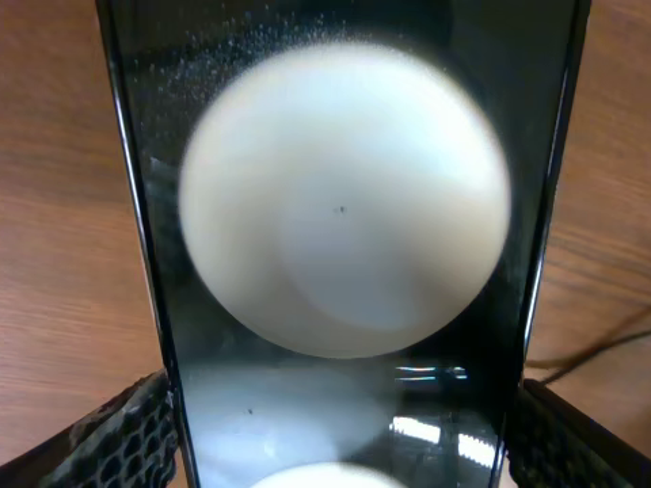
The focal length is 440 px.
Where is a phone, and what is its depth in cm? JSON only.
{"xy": [395, 414], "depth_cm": 9.3}
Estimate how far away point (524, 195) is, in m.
0.08
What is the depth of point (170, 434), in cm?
8.8
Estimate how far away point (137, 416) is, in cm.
7.5
